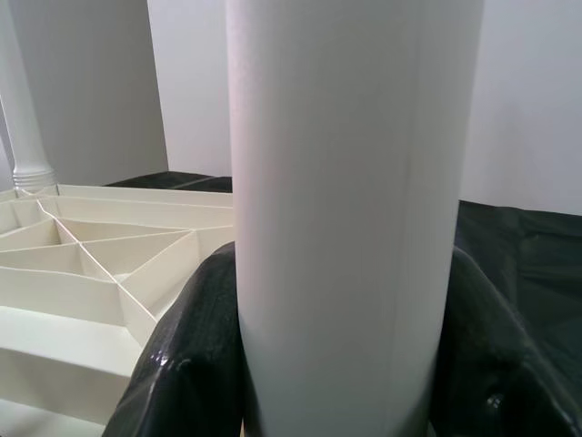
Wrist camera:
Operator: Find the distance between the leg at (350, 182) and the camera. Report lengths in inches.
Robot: 2.1 inches
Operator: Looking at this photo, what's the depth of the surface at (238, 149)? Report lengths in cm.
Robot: 5.8 centimeters
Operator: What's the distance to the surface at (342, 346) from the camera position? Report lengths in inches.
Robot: 2.2 inches
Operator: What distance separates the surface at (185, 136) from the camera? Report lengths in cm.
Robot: 81.5 centimeters
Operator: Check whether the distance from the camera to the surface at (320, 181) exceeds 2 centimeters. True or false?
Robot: True
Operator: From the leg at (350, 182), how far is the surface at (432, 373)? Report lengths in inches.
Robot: 1.4 inches
